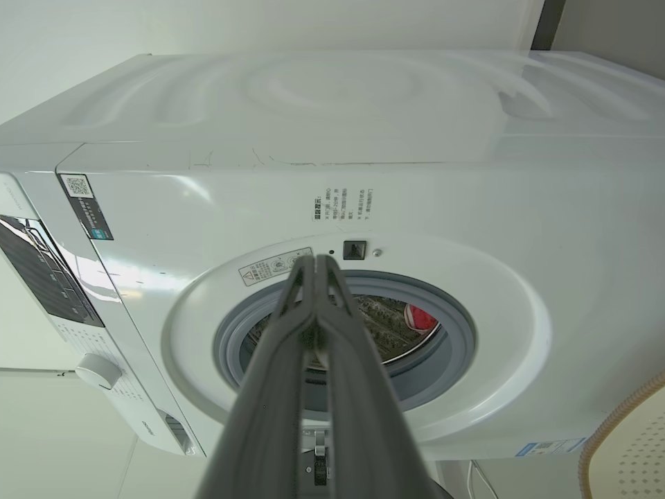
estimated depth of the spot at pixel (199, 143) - 28.5 cm
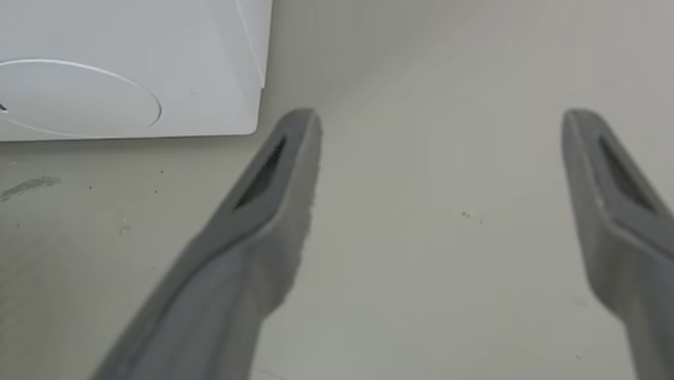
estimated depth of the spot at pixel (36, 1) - 33.9 cm
